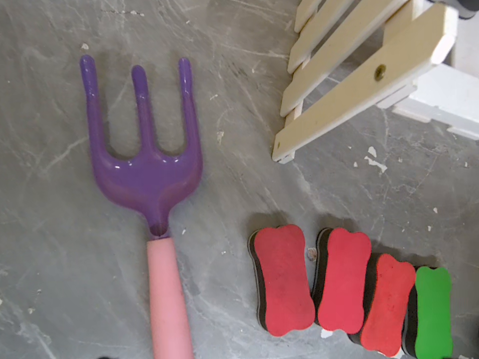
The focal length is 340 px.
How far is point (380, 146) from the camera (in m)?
0.30
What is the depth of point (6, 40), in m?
0.22
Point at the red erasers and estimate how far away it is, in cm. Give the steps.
Position in the image: (283, 287)
Edge pixels: (257, 284), (307, 277)
Size in the image = √((307 - 257)² + (284 - 277)²) = 50 px
True size ≈ 3.7 cm
Depth = focal length × true size / size in the image = 340 × 3.7 / 50 = 25.2 cm
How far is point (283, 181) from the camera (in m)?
0.27
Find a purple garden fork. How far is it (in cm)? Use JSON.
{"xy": [150, 189], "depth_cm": 22.7}
